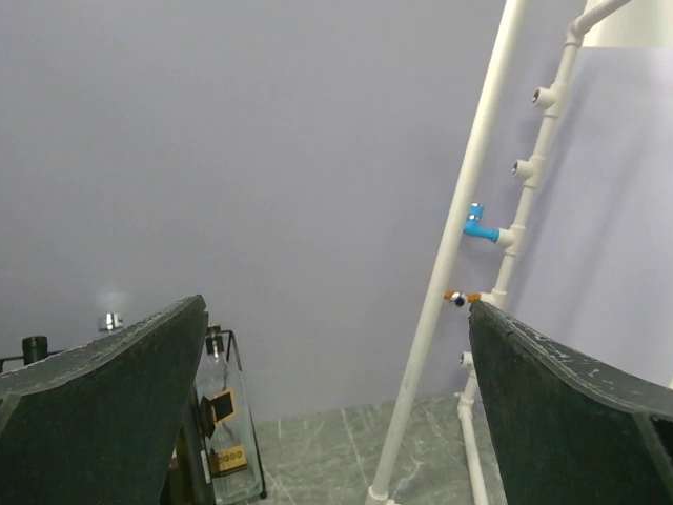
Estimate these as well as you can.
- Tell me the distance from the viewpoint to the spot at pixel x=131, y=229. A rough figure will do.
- 71 centimetres
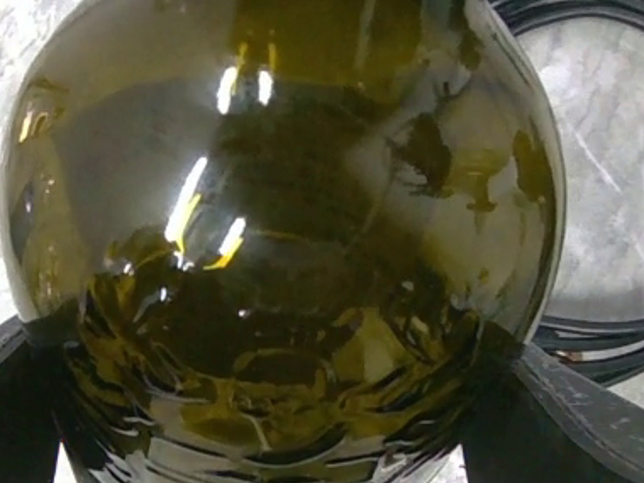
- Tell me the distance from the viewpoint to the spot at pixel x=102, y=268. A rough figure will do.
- 7 centimetres
